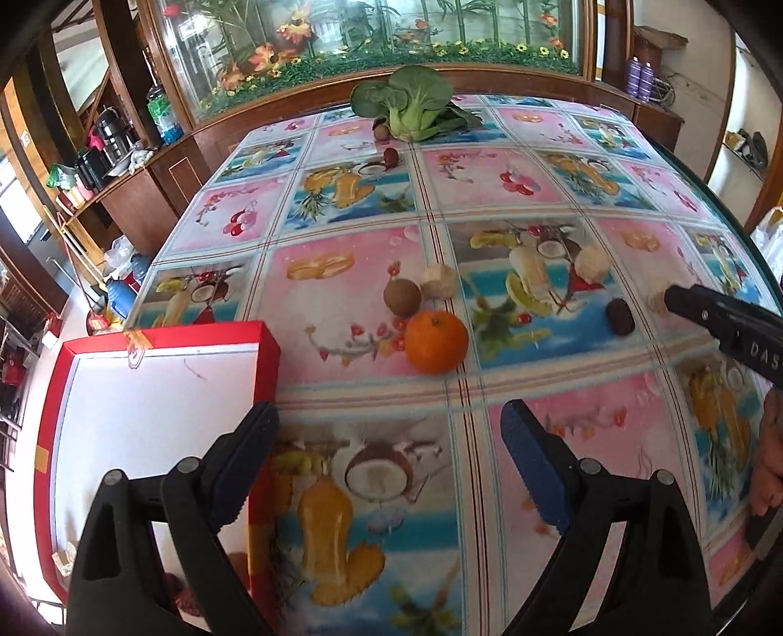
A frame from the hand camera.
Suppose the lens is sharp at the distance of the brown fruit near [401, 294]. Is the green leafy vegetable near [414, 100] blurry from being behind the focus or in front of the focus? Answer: Behind the focus
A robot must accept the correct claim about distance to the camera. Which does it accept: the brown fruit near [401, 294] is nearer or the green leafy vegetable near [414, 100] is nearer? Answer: The brown fruit is nearer
